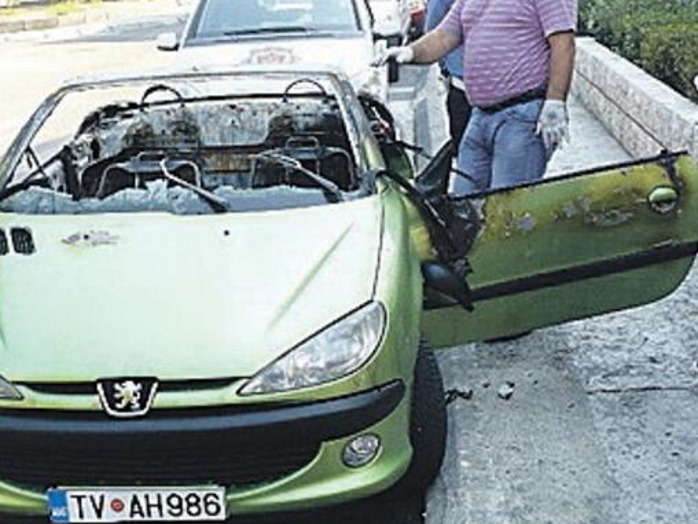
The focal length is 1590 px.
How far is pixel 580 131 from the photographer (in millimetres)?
13945

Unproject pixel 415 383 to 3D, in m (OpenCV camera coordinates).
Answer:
(0.21, 0.39, 5.09)

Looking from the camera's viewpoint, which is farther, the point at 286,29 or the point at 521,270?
the point at 286,29

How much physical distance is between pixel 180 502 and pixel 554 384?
2.02 metres

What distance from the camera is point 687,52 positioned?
11593mm

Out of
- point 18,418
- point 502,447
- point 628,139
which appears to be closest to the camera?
point 18,418

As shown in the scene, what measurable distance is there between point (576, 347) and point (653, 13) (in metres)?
8.92

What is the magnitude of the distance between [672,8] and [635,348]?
940cm

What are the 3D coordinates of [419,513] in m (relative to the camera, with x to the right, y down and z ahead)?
(0.23, 0.83, 5.28)

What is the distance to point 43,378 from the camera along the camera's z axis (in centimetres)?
455

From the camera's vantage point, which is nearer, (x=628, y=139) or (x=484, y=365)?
(x=484, y=365)

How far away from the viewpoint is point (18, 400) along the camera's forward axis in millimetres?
4554

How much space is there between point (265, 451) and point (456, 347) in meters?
1.95

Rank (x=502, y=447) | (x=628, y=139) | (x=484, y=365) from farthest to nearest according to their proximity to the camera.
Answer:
1. (x=628, y=139)
2. (x=484, y=365)
3. (x=502, y=447)

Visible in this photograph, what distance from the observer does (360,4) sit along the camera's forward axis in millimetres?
13008

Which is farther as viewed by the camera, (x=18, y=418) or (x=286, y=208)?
(x=286, y=208)

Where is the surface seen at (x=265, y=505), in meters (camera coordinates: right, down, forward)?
(-0.24, 0.71, 4.61)

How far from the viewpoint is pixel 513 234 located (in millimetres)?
5770

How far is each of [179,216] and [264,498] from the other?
47.7 inches

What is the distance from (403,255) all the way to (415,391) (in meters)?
0.45

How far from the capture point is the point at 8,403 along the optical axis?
457cm

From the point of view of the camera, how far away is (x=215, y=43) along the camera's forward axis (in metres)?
12.7

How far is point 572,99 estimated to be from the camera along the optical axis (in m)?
16.8
